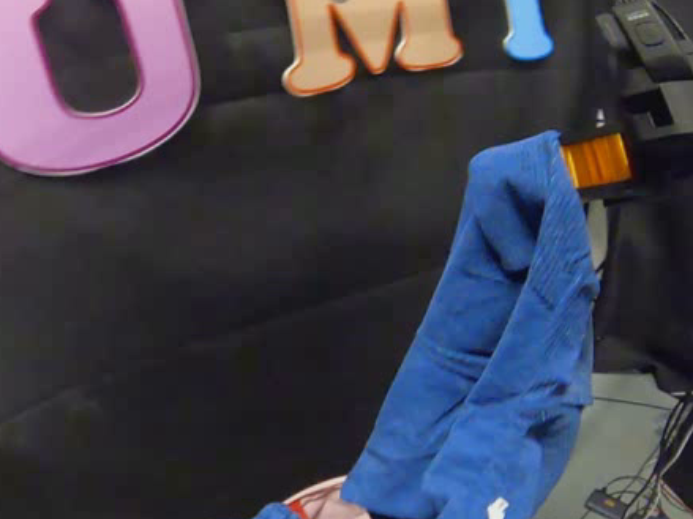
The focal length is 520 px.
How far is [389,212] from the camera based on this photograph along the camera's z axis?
0.745m

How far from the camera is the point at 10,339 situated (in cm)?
48.0

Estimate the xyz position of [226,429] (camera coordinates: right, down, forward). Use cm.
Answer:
(-16.8, 28.6, 69.0)

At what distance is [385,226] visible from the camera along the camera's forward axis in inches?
29.46

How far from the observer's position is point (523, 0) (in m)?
0.750

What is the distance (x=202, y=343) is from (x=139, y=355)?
86 mm

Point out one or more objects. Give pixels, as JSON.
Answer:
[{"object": "laundry hamper", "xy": [325, 505]}, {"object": "blue garment", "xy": [483, 404]}]

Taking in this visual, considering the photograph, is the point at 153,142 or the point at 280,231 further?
the point at 280,231

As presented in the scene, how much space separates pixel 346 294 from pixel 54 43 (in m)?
0.540

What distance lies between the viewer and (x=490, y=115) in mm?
797

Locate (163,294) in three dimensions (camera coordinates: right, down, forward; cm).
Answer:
(-22.1, 4.6, 58.1)

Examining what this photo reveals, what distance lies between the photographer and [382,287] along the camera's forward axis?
0.779 meters

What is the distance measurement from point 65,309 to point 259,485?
0.486 metres

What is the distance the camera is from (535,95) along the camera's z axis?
2.764ft

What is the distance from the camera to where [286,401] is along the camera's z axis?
29.07 inches

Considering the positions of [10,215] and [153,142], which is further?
[153,142]

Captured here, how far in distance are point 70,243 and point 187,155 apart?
0.587 feet

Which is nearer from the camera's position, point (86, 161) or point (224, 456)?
point (86, 161)
